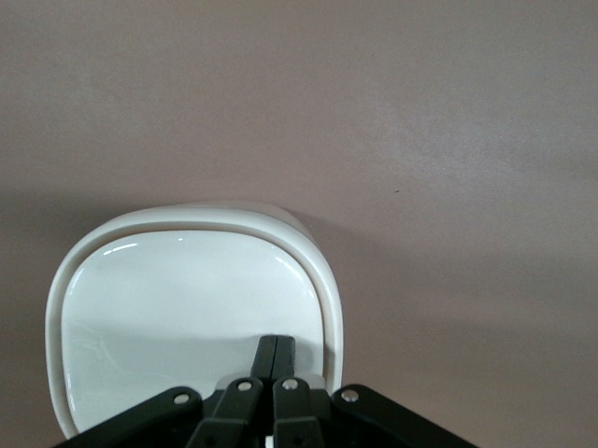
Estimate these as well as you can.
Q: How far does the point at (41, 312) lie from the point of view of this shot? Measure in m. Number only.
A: 0.27
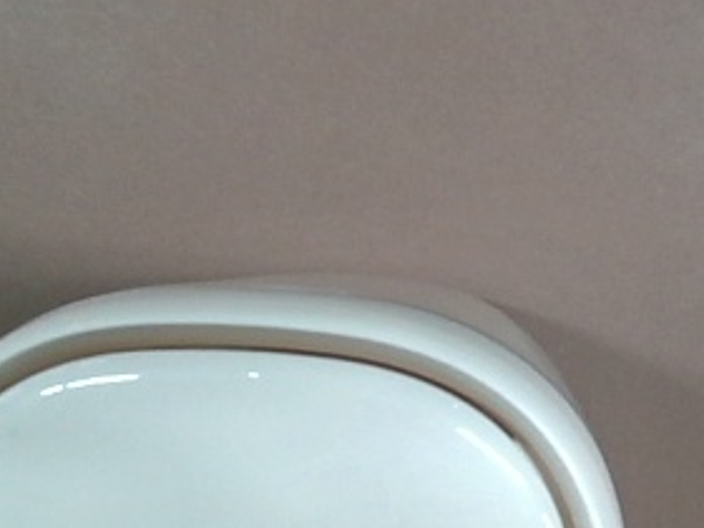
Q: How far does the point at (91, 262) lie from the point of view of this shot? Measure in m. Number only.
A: 0.29
